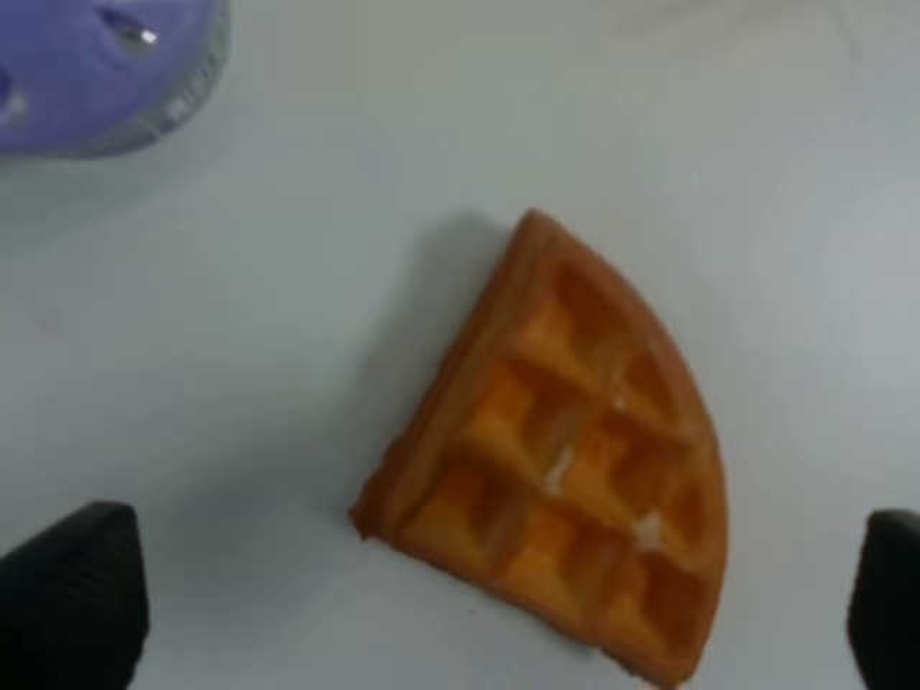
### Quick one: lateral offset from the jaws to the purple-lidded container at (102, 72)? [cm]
6.2cm to the left.

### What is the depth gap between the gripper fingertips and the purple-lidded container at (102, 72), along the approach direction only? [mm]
47mm.

